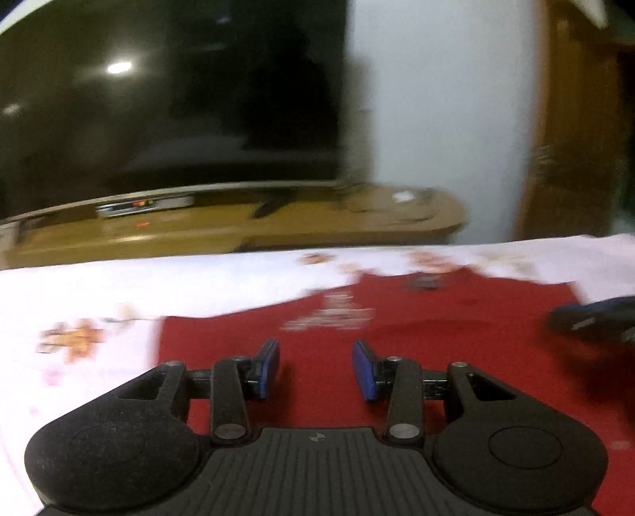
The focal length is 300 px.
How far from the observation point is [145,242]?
593 millimetres

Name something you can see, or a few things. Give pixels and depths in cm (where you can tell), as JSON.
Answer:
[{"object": "wooden TV bench", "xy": [278, 234], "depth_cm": 62.8}, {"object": "large dark television", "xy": [171, 111], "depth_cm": 58.1}, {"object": "wooden door", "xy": [576, 119]}, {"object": "white flowered bedsheet", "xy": [199, 286], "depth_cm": 28.1}, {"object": "red knitted sweater", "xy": [457, 337]}]

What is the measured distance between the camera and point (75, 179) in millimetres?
587

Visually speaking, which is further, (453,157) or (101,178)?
(453,157)

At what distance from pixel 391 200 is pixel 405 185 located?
0.290m

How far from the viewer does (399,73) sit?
2.810 feet

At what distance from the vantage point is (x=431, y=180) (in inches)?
43.37

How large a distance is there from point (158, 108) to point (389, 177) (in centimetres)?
83.1

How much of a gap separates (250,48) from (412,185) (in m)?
0.793

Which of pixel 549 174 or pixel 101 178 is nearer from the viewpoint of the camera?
pixel 101 178

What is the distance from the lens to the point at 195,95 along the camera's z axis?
57.5 cm

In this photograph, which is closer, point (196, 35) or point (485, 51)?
point (196, 35)

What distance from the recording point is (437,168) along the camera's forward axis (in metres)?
1.081

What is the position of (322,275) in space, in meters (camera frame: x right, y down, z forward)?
(0.004, -0.002, 0.314)

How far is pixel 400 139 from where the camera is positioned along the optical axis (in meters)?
0.995

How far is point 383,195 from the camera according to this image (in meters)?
0.902

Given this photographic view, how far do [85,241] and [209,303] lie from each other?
0.593 m

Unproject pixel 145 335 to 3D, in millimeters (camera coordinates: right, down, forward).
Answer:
(-144, 48, 214)
